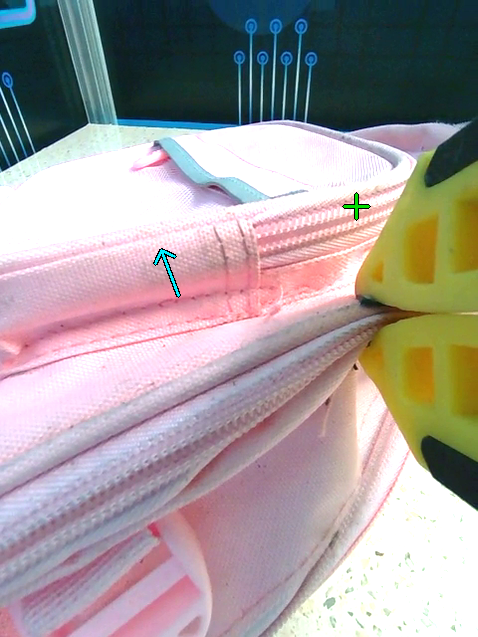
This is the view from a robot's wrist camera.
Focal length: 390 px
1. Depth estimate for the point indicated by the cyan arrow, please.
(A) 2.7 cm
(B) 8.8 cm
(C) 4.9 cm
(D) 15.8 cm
B
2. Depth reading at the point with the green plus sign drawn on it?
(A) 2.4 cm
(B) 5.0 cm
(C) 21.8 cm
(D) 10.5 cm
D
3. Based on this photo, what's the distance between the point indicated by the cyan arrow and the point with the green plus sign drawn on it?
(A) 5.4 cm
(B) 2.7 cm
A
